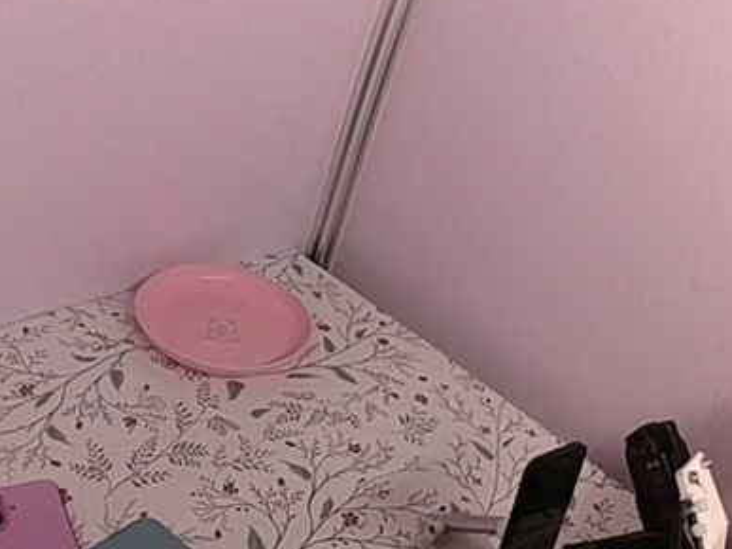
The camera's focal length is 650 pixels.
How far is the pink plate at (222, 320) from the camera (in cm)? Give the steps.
Actual size ≈ 19.5 cm
Edge pixels: (134, 308), (308, 333)
Size in pixels = sqrt((308 - 134)^2 + (333 - 308)^2) = 176 px
Distance from the camera = focal length * actual size / size in pixels = 650 * 19.5 / 176 = 72.0 cm
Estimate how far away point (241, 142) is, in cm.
70.6
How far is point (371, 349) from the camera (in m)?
0.762
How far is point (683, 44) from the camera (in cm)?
55.7
